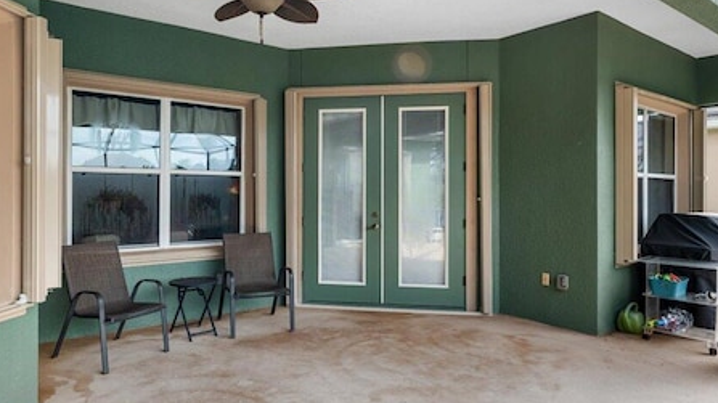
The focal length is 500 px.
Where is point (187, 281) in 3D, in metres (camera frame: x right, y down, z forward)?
(-1.49, 0.69, 4.23)

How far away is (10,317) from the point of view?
245 centimetres

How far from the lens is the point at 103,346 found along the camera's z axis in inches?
127

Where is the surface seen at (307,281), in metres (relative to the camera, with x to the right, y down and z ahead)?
(-0.57, 0.87, 5.41)

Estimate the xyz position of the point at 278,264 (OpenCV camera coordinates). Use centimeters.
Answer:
(-88, 67, 535)

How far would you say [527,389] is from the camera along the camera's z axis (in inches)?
126

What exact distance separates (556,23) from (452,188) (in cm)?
179

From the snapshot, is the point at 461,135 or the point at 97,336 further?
the point at 461,135

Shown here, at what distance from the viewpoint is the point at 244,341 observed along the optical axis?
4075 millimetres

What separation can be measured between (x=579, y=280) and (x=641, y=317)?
604mm

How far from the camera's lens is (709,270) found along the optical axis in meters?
4.35

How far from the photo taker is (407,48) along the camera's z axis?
5.25 metres

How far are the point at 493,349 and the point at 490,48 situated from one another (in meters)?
2.94

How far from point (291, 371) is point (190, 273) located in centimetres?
178

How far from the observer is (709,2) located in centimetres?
281

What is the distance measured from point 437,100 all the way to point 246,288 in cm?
269

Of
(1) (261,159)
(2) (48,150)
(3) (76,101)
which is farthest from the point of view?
(1) (261,159)

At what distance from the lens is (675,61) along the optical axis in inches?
214

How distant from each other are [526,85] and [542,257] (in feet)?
5.38

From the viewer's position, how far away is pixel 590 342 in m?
4.25

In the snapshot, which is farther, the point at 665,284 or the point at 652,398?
the point at 665,284

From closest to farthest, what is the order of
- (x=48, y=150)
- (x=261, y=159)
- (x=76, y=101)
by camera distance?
(x=48, y=150) < (x=76, y=101) < (x=261, y=159)

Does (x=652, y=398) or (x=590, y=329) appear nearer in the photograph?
(x=652, y=398)
